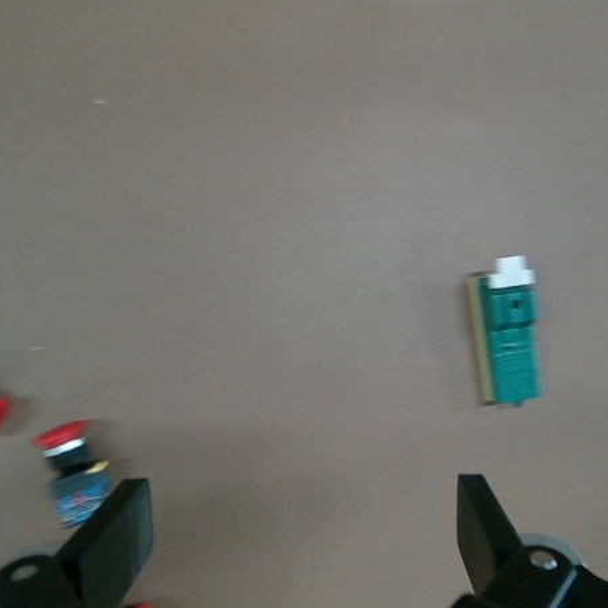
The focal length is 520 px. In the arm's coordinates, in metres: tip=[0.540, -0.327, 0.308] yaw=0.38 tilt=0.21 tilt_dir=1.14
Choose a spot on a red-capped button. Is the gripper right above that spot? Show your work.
Red-capped button: at (69, 432)
Spot straight below the gripper: (276, 381)
Gap right in the image ≈ -0.170 m
Gap up in the image ≈ -0.034 m
Image right, in the arm's axes = (cos(yaw), sin(yaw)) = (cos(0.38), sin(0.38)) = (0.929, 0.371)
Image up, in the arm's axes = (-sin(yaw), cos(yaw)) = (-0.371, 0.929)
Move = gap right * image right + gap up * image up = -0.170 * (0.929, 0.371) + (-0.034) * (-0.371, 0.929) = (-0.145, -0.095) m
New position = tip + move = (0.540, -0.327) + (-0.145, -0.095) = (0.395, -0.422) m
Length of the move = sqrt((-0.145)^2 + (-0.095)^2) = 0.173 m
Lined up (within 0.02 m)? 0.173 >= 0.02, so no
